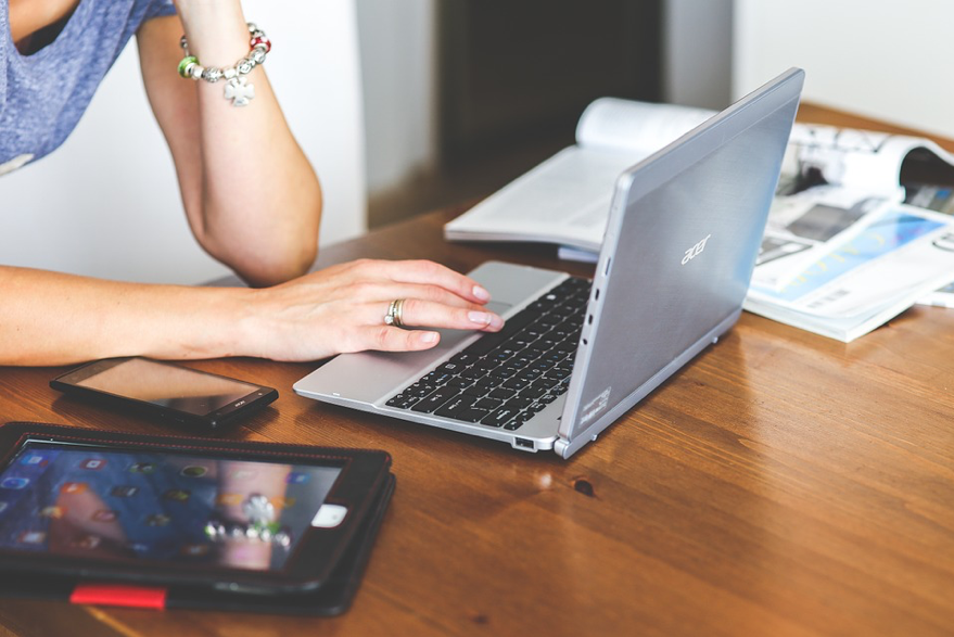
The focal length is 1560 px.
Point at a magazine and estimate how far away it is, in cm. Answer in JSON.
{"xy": [576, 178], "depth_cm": 130.3}
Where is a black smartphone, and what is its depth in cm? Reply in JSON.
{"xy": [167, 392], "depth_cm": 95.7}
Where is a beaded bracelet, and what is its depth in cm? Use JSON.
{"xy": [231, 73], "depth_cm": 114.0}
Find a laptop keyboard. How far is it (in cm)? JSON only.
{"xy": [507, 366], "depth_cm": 97.9}
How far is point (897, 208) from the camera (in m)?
1.242
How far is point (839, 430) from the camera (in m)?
0.929
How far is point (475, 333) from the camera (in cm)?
102.6
